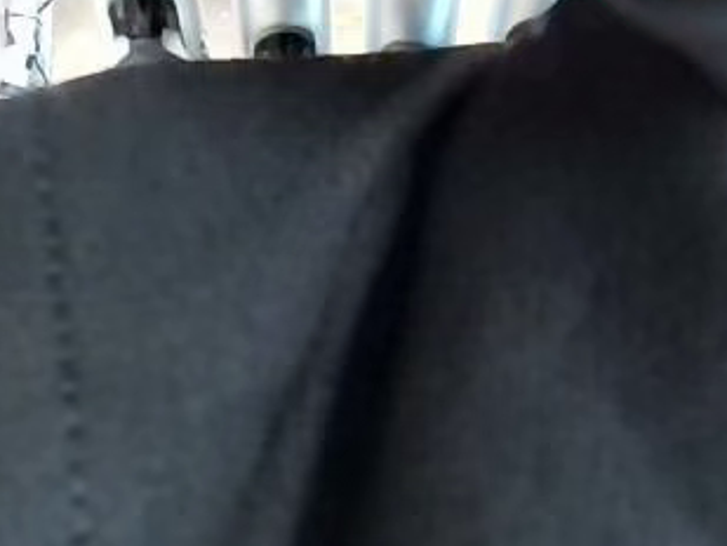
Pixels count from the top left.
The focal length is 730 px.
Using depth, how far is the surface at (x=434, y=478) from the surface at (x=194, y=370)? 2.2cm
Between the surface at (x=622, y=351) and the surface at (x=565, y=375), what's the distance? 0.6cm
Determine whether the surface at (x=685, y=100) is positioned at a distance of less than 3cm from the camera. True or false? false
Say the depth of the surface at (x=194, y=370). 6.4cm
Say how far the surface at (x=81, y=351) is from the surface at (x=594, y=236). 4.6cm
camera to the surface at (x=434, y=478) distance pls 6.2cm
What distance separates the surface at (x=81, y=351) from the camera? 6.4cm
